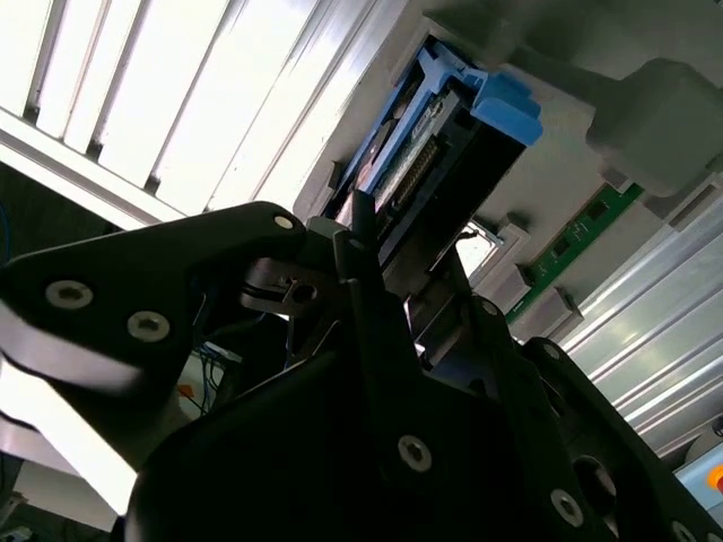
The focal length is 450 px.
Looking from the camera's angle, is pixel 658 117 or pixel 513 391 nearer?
pixel 513 391

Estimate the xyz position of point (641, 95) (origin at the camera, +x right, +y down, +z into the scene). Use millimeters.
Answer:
(79, -49, 125)

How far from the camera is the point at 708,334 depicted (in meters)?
0.325

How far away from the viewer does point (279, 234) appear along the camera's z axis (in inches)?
4.09

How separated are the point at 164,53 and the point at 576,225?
26.0 centimetres

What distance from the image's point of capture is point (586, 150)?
0.255 m

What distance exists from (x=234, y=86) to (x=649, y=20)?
8.64 inches

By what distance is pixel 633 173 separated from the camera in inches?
4.91

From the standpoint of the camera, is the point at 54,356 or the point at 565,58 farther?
the point at 565,58

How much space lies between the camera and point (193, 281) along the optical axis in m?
0.084

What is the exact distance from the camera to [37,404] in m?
0.066

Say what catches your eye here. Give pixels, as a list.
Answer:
- disk (453, 127)

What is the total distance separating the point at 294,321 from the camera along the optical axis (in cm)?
11.6

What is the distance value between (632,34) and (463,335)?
20.8cm

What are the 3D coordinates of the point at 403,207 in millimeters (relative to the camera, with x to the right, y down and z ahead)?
(13, -18, 135)

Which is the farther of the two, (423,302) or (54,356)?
(423,302)

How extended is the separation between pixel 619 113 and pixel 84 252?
0.466 feet

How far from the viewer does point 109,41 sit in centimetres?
24.4
